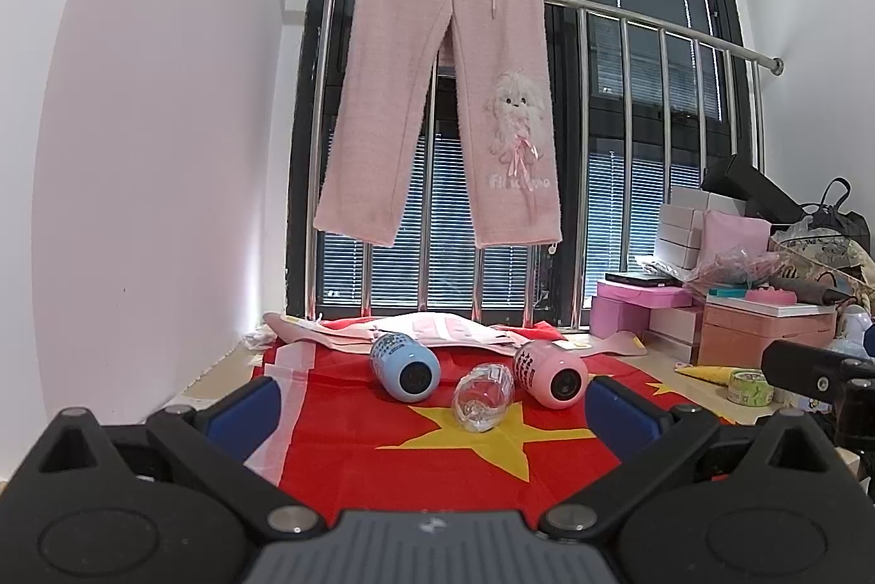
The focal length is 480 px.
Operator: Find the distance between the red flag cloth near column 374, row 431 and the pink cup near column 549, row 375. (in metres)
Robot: 0.235 metres
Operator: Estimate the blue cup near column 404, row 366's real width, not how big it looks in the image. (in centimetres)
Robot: 7.9 centimetres
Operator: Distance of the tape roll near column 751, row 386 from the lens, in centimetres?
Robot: 57.4 centimetres
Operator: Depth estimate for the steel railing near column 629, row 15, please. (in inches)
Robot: 43.7 inches
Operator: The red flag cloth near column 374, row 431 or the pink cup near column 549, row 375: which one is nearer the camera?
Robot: The red flag cloth
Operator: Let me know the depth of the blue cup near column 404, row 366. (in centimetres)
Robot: 61.2 centimetres
